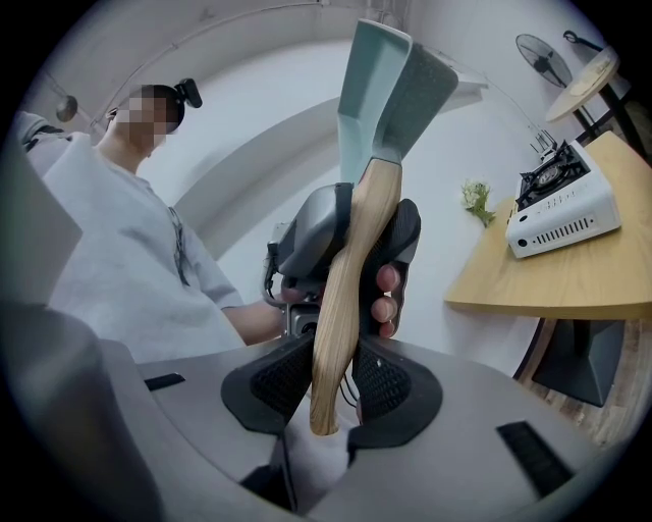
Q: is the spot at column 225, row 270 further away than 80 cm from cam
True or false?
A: False.
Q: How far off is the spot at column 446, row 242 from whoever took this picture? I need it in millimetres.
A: It's about 452 mm away.
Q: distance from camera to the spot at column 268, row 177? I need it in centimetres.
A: It's roughly 50.1 cm from the lens.
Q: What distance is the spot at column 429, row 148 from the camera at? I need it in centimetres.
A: Depth: 53.6 cm.
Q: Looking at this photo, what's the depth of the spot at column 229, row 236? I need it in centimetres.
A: 46.3 cm from the camera.
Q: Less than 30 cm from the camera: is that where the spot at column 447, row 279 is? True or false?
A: False.
